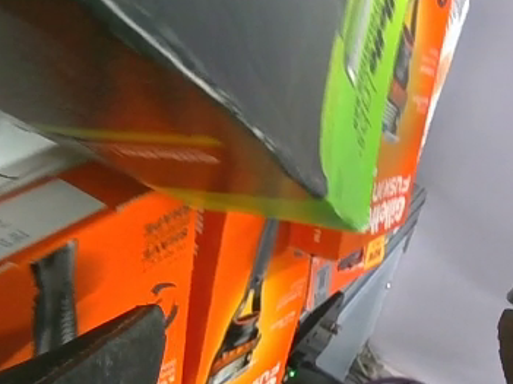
| range to the orange box seen at (0, 283) from gripper tips | 3.0 inches. |
